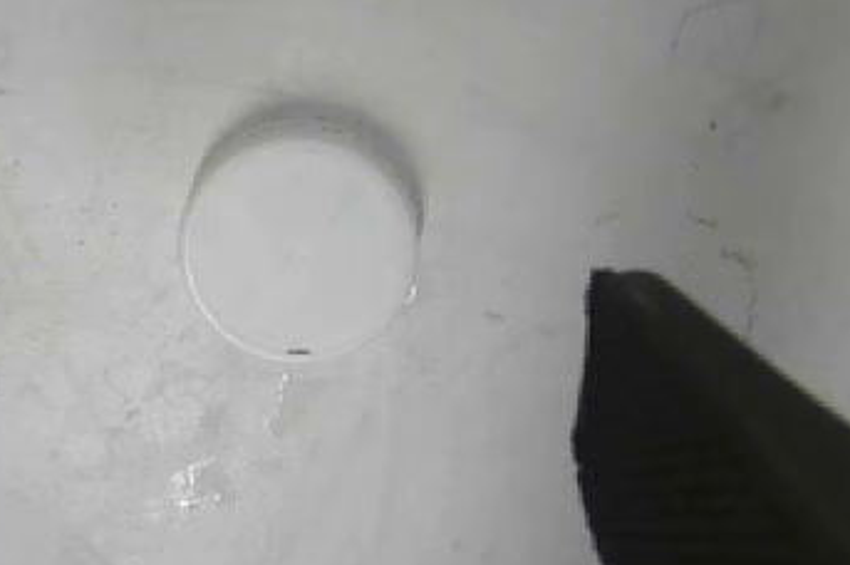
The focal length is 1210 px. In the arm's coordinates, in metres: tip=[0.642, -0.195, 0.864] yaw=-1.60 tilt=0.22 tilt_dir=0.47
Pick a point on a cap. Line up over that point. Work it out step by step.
Cap: at (301, 246)
Going straight down, the gripper lands at: (319, 155)
Error right in the picture ≈ -0.003 m
Error up in the picture ≈ -0.016 m
Picture right, in the arm's axes = (cos(yaw), sin(yaw)) = (cos(-1.60), sin(-1.60)) = (-0.029, -1.000)
Picture up, in the arm's axes = (-sin(yaw), cos(yaw)) = (1.000, -0.029)
Move = error right × picture right + error up × picture up = -0.003 × (-0.029, -1.000) + (-0.016) × (1.000, -0.029) = (-0.016, 0.003) m
New position = tip + move = (0.642, -0.195) + (-0.016, 0.003) = (0.626, -0.192) m
Distance to move = √((-0.016)² + 0.003²) = 0.016 m
Lined up before the move (within 0.02 m)? 0.016 < 0.02, so yes
